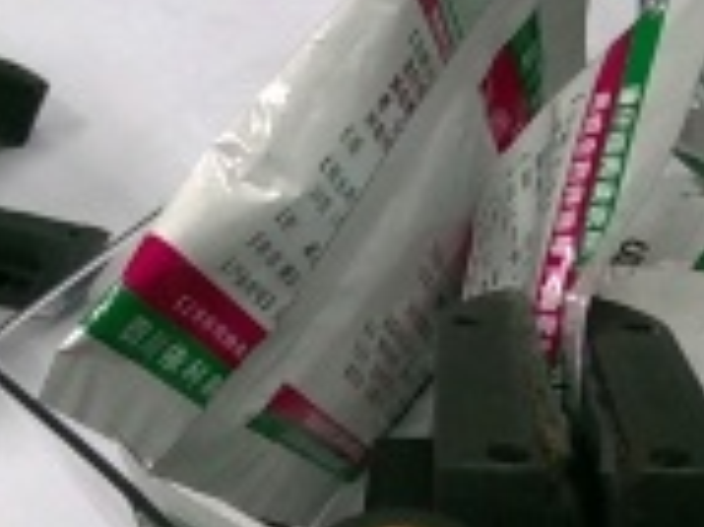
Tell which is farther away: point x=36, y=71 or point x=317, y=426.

Point x=36, y=71

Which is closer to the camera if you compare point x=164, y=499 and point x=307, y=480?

Point x=164, y=499

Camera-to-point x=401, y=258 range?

Roughly 13.9 cm

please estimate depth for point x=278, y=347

Roughly 12.8 cm

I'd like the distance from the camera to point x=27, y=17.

Roughly 39.5 cm

